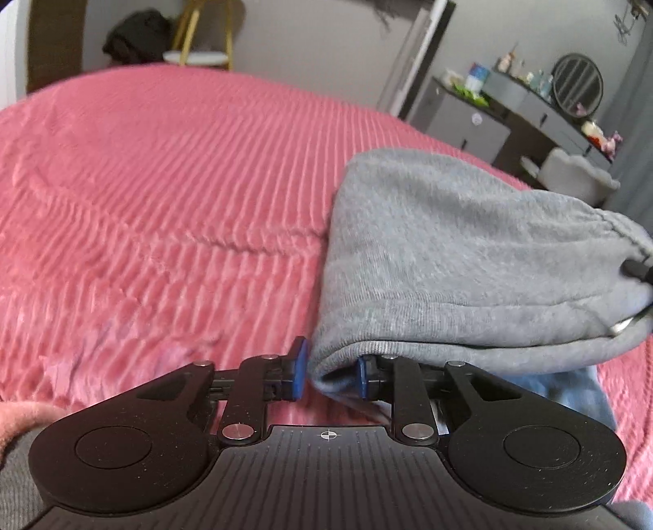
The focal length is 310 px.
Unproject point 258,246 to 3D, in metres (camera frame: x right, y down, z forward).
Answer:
(-0.054, -0.020, 0.238)

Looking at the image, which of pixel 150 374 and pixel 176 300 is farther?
pixel 176 300

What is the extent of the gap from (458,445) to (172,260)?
0.711 feet

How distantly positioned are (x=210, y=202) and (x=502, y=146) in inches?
62.89

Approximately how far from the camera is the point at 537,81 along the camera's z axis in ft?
3.76

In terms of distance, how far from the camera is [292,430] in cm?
6.4

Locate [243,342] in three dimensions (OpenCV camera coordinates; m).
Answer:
(-0.053, 0.046, 0.187)

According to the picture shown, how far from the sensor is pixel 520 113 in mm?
1117

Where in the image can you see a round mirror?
(579,85)

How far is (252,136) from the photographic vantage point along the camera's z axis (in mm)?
348

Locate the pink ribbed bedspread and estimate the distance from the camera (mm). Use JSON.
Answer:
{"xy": [163, 204], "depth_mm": 241}

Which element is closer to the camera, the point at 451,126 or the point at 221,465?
the point at 221,465

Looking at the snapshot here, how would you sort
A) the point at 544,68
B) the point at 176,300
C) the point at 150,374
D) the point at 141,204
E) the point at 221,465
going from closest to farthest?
the point at 221,465 → the point at 150,374 → the point at 176,300 → the point at 141,204 → the point at 544,68

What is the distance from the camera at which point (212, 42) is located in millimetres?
1359

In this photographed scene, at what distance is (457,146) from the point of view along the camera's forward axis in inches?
51.58

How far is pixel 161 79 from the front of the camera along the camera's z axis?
0.41 meters

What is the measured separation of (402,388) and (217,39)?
79.35 inches

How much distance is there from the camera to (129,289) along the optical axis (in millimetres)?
179

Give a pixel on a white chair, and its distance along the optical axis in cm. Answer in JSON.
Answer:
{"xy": [575, 179], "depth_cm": 104.9}

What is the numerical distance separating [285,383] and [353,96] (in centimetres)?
187.8
